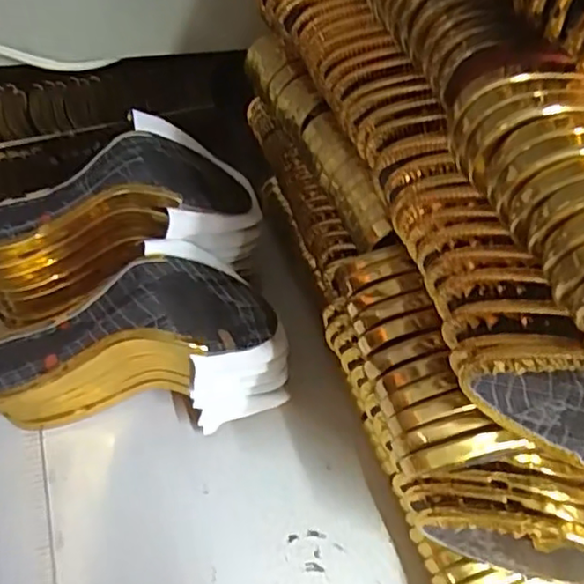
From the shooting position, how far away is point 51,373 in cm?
43.2

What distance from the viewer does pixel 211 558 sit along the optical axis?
1.540ft

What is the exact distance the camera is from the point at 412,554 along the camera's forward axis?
474 millimetres

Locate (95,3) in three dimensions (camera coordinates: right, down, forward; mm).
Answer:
(-154, -225, 487)

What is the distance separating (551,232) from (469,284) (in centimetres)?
6.8

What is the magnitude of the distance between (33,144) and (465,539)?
56.4 cm

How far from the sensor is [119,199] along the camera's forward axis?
18.33 inches

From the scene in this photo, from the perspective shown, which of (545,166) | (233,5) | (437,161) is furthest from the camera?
(233,5)

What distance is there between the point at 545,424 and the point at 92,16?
439mm

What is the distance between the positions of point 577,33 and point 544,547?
0.279 metres

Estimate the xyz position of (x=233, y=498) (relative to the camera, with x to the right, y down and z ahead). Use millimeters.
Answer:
(-45, 160, 491)

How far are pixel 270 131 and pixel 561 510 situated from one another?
39.3 cm

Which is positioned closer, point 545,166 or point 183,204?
point 545,166

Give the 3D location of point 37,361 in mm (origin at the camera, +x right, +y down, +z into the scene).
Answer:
(-176, 48, 435)

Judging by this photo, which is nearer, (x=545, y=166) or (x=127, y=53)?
(x=545, y=166)

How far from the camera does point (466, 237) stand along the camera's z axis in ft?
1.022

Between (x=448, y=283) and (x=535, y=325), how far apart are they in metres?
0.048

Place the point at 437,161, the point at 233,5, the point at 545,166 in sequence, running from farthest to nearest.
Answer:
the point at 233,5
the point at 437,161
the point at 545,166

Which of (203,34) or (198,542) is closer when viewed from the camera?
(198,542)

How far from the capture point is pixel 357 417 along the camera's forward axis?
527 millimetres

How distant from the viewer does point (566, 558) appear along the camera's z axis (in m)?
0.375

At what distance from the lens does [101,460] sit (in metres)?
0.495

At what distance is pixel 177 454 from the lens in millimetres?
504
